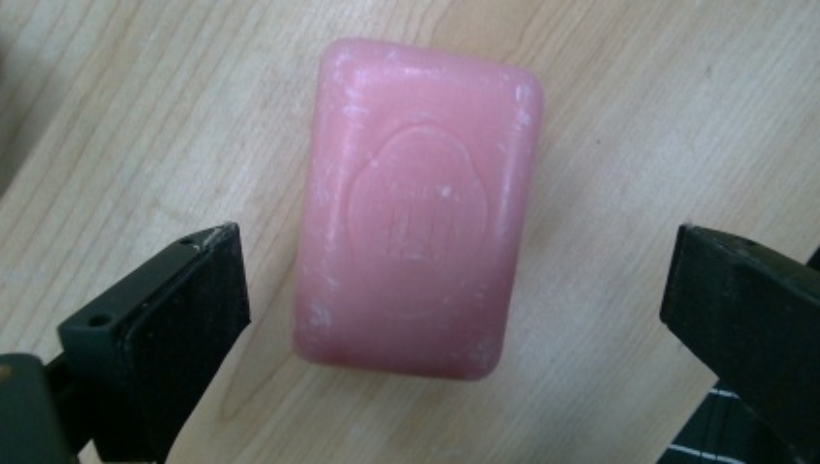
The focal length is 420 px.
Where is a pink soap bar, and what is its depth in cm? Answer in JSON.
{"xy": [428, 120], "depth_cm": 9.2}
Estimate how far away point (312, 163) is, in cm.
9.5
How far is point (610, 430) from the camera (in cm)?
13.7
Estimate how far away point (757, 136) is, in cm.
12.7
